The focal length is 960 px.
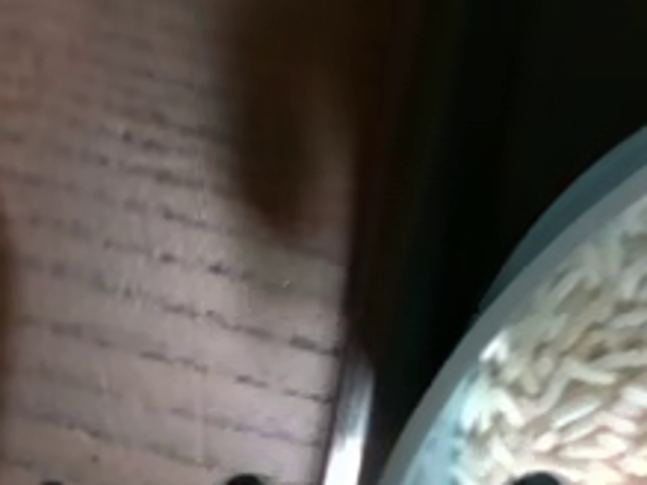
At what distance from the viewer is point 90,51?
0.12 metres

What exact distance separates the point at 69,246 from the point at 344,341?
0.121 feet

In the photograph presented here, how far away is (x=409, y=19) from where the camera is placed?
11.0cm

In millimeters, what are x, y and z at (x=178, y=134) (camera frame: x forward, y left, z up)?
(118, 17, 13)

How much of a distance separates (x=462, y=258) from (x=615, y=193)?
2.1cm

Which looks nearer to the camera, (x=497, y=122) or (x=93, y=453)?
(x=497, y=122)

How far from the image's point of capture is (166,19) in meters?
0.11

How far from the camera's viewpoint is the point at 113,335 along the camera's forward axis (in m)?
0.13

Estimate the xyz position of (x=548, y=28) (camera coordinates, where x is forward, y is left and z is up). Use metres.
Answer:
(0.109, -0.026, 0.025)

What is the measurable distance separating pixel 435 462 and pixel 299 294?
27 millimetres

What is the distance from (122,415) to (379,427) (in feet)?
0.11

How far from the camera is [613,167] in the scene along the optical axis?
11.1 cm

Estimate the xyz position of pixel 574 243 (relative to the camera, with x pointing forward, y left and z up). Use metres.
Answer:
(0.107, -0.029, 0.000)

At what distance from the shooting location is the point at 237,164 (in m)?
0.12

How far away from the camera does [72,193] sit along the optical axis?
0.401 ft

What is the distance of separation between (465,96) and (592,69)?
0.01 m

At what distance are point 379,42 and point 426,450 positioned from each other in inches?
1.86

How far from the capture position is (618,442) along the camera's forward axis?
11.0 centimetres

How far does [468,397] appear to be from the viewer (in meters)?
0.11
